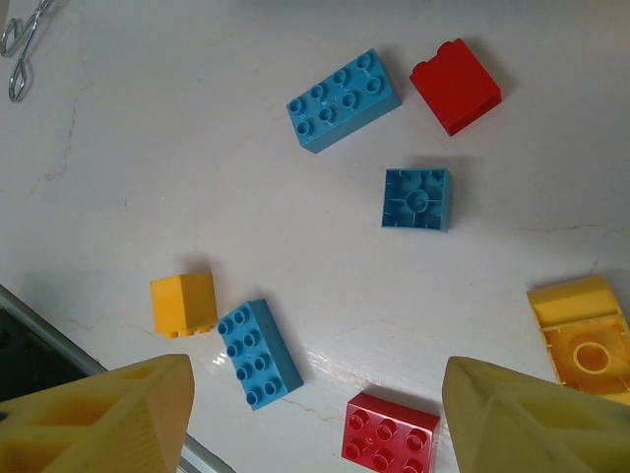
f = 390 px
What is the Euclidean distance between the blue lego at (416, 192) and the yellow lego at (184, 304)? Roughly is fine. about 0.17 metres
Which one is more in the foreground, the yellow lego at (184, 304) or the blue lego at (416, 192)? the blue lego
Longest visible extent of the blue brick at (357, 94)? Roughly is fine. about 0.06 metres
